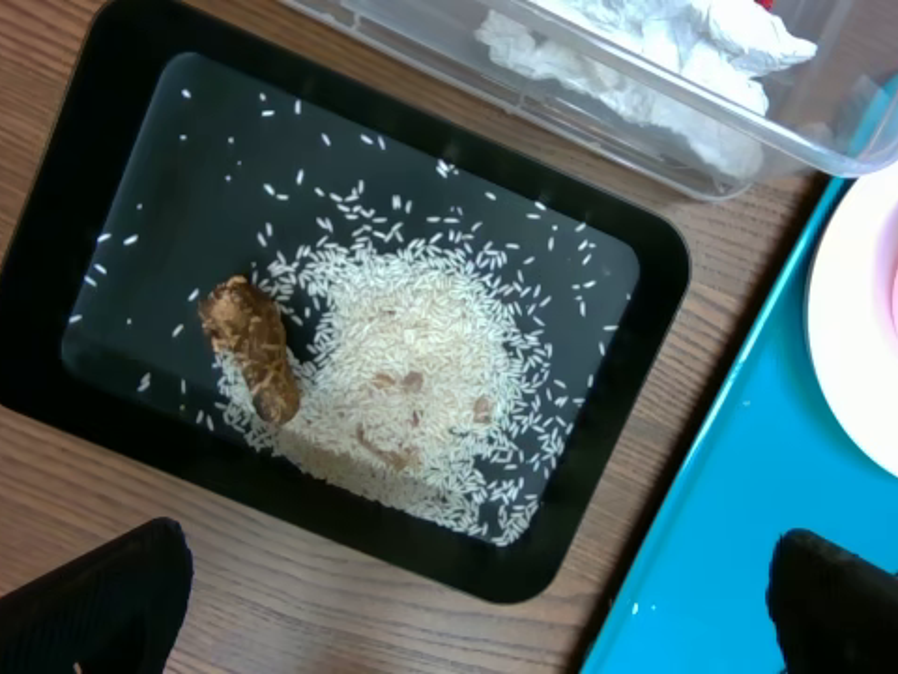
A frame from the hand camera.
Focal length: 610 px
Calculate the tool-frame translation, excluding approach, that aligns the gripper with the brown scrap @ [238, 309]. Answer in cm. 10.8 centimeters left; 3.5 centimeters down
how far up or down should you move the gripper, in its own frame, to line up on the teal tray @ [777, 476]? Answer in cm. 12.7 centimeters down
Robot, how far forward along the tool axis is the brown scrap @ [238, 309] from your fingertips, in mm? 177 millimeters
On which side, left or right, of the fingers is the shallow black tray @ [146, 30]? Left
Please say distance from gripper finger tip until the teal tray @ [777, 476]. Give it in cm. 26.4 centimeters
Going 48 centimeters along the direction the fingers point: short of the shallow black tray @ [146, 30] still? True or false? False
